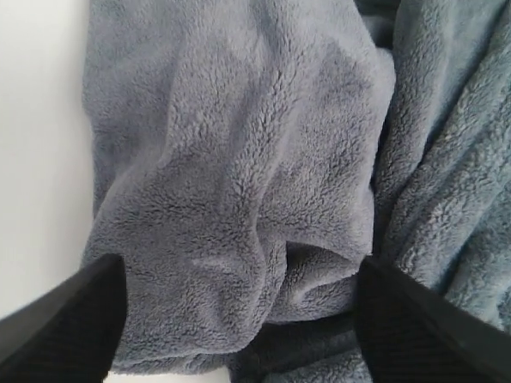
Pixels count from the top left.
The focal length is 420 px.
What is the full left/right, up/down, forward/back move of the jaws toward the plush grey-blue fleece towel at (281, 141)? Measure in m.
right: 0.019 metres, then up: 0.030 metres, then forward: 0.073 metres
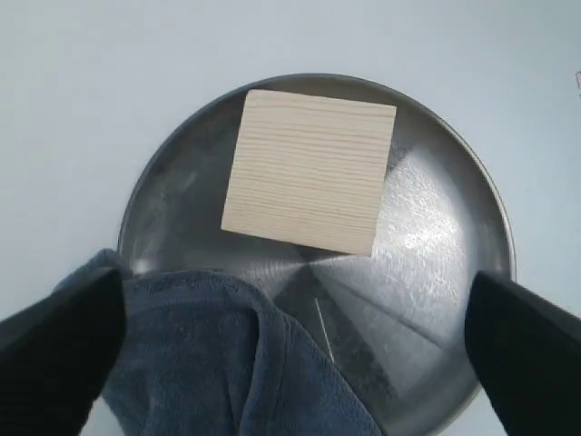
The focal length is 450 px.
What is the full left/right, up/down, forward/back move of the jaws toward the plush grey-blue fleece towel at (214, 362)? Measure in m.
left: 0.050 metres, then down: 0.133 metres, then forward: 0.143 metres
